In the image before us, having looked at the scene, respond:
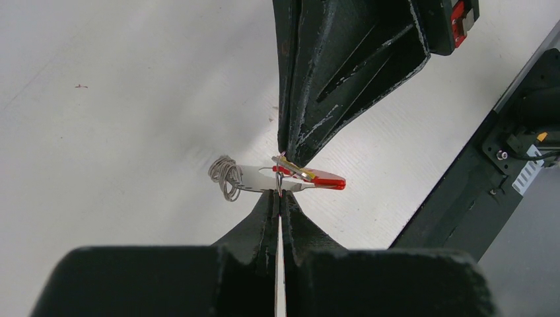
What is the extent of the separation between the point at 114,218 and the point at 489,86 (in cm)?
52.1

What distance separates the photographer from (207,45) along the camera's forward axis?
1.073ft

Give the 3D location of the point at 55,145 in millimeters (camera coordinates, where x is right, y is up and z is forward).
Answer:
(-244, 16, 302)

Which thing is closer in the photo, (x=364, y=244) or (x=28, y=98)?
(x=28, y=98)

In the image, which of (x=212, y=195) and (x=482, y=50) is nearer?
(x=212, y=195)

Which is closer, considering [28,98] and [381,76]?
[381,76]

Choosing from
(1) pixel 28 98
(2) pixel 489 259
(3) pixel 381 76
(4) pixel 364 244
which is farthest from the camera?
(2) pixel 489 259

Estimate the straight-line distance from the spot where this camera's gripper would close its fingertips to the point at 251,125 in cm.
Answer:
20.5

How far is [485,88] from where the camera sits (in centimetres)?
40.6

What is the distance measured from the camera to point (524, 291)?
0.443 meters

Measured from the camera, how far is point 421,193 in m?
0.394

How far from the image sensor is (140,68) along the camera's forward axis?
314 millimetres

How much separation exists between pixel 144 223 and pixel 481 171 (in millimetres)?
456

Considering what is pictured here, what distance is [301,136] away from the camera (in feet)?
0.429

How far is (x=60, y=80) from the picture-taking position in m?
0.299

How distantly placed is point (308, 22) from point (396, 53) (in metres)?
0.046

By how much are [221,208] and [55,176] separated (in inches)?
7.07

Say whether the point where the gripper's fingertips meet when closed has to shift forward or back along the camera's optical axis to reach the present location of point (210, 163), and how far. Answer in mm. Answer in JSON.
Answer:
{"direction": "forward", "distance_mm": 186}

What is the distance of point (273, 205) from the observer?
11.7 centimetres

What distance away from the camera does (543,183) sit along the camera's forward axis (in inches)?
17.25

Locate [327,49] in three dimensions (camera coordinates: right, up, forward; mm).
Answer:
(17, 44, 114)

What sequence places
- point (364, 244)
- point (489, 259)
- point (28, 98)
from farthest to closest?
1. point (489, 259)
2. point (364, 244)
3. point (28, 98)

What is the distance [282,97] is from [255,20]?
0.249 meters

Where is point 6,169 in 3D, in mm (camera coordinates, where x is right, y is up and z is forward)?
(-287, -9, 294)

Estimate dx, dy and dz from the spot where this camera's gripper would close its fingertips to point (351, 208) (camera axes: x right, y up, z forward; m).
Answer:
(0.090, -0.043, 0.224)

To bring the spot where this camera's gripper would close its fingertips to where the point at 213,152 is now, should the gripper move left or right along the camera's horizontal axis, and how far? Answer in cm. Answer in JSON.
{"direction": "left", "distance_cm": 8.0}

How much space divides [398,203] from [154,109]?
1.079 feet
